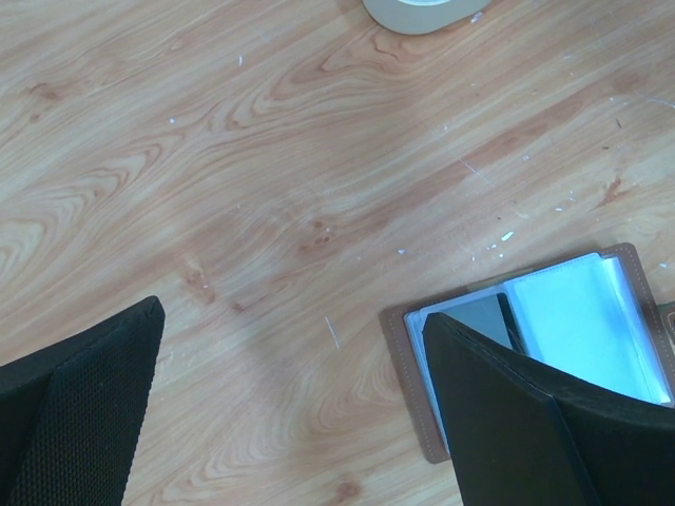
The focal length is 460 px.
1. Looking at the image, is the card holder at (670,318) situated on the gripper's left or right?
right
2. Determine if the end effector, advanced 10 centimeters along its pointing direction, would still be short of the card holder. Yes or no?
no
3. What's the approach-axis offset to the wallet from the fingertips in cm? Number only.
7.6
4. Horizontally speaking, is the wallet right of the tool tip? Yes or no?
yes
